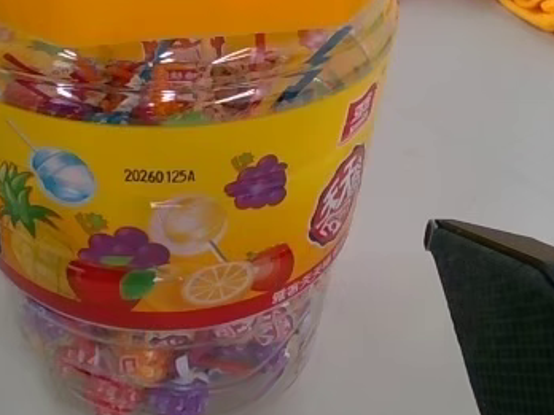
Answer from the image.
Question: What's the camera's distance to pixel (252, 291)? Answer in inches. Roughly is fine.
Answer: 8 in.

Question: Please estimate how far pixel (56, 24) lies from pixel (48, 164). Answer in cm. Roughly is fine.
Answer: About 4 cm apart.

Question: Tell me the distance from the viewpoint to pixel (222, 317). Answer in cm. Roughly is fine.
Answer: Roughly 20 cm.

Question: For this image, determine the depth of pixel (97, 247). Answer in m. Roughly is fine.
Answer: 0.16 m from the camera.

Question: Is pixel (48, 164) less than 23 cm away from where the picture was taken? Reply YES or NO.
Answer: YES

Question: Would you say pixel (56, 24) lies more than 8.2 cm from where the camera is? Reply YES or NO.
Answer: YES

